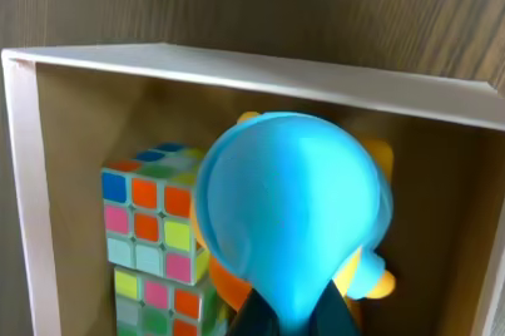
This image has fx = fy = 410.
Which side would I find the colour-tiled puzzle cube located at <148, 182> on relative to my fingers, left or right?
Left.
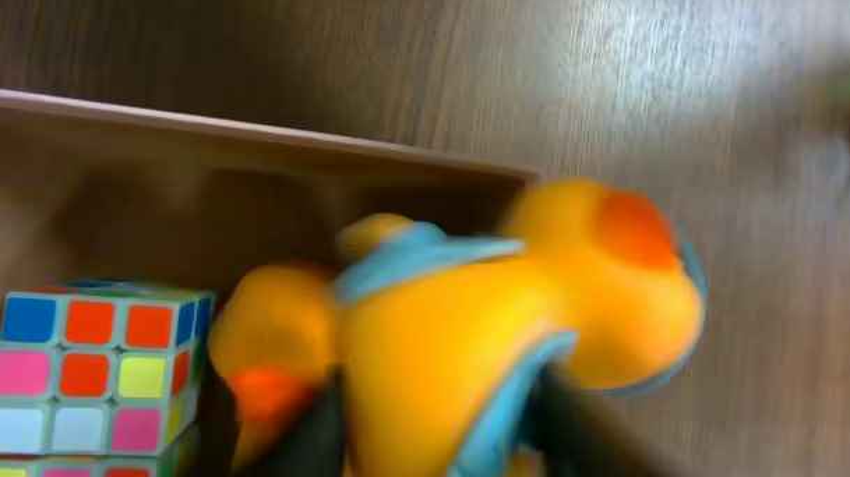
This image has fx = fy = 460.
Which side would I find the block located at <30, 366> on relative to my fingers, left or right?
Left.
